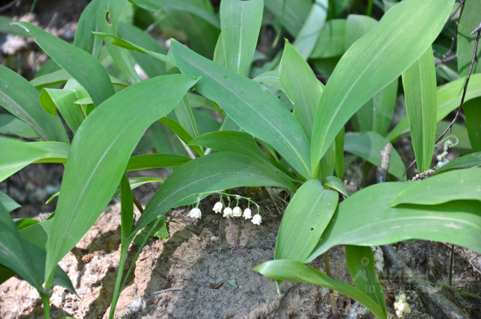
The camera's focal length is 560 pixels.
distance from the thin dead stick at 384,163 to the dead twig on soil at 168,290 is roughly 9.5 inches
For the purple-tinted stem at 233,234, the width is 0.1 inches.
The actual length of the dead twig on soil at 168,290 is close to 0.9 inches.
